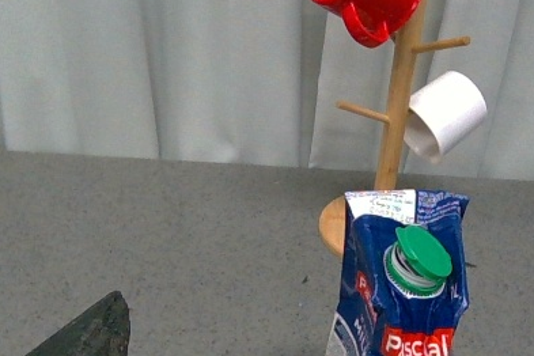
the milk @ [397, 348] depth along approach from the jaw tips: 10.8 cm
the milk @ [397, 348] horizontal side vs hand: Right
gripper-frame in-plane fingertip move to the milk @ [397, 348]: 3.5 cm to the right; 11.4 cm down
